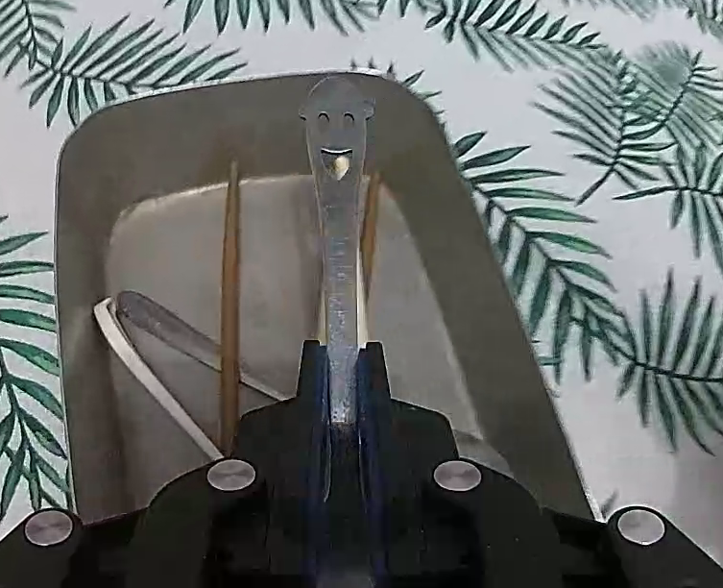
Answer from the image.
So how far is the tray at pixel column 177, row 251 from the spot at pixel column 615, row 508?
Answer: about 18.5 cm
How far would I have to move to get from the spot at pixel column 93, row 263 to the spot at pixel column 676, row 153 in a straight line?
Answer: about 27.7 cm
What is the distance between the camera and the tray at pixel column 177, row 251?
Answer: about 20.9 cm
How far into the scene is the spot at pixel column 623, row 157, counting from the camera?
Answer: about 26.5 cm
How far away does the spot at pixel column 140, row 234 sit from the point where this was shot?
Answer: about 21.0 cm
